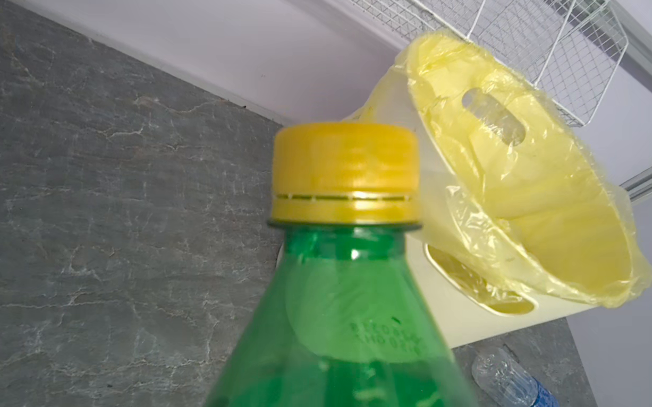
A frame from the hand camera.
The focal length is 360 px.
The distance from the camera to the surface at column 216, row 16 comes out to 53.6cm.
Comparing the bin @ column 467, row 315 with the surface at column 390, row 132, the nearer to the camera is the surface at column 390, row 132.
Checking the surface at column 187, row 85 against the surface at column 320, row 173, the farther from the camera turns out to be the surface at column 187, row 85.
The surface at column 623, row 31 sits 50.1cm from the camera.
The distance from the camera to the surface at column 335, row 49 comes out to 57.4cm.
